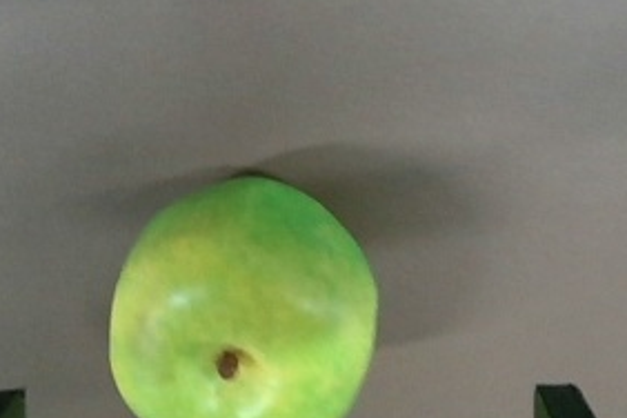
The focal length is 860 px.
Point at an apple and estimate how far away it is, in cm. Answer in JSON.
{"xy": [243, 316], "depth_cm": 23.3}
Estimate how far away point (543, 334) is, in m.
0.30
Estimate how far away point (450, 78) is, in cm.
27.8
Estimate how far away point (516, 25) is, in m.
0.27
